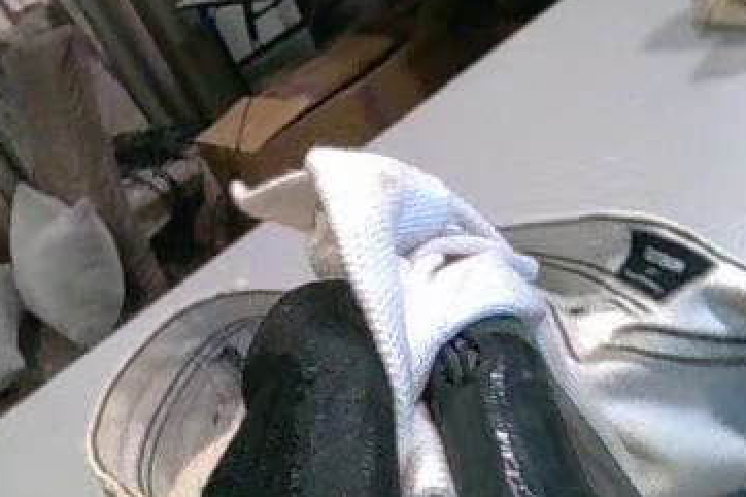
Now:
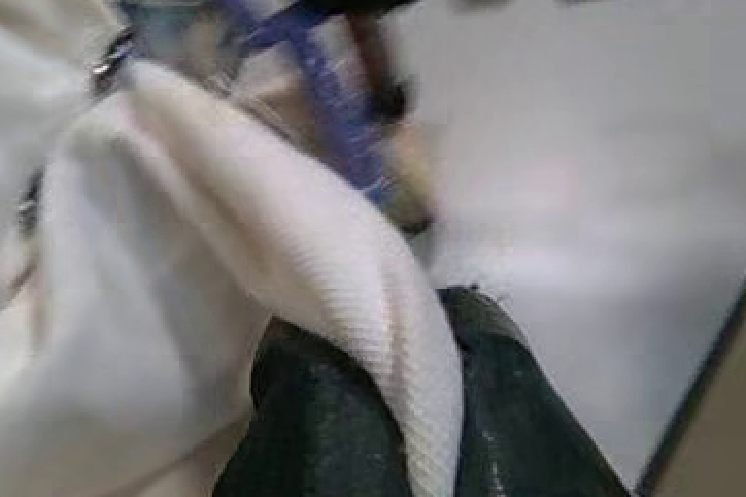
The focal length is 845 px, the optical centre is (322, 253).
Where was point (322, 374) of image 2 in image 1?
on the gripper
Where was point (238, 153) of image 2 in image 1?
moved
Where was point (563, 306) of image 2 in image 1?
out of view
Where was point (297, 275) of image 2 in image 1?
moved
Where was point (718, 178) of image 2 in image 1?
out of view
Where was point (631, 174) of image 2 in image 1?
out of view
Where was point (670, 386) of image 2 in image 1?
out of view
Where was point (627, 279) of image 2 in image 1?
out of view
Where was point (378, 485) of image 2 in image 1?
on the gripper
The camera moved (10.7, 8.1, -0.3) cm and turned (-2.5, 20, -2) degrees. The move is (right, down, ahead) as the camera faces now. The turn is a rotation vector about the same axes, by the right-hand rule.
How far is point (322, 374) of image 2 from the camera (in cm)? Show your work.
Match in image 1: it moves with the camera, so can't triangulate
Depth by eye ≈ 6.7 cm
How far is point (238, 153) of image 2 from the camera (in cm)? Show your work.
Match in image 1: it moved, so can't triangulate
Depth by eye ≈ 8.9 cm
